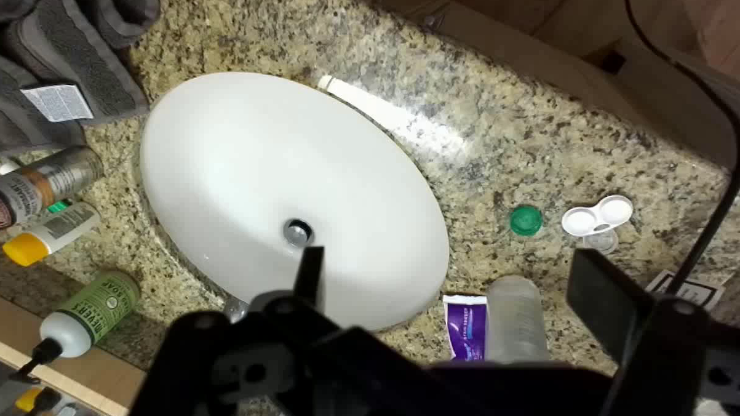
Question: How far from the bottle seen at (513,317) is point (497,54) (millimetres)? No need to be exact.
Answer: 253 millimeters.

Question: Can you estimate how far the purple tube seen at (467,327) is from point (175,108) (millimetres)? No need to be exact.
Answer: 431 millimeters.

